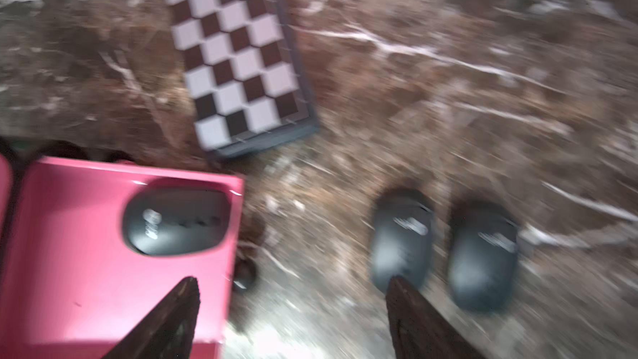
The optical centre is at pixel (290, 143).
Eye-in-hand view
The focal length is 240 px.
Assuming camera axes x right, y down, z forward, what's the position vector of the black mouse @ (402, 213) with respect to the gripper fingertips, in inches? 4.1, 0.2, 5.1
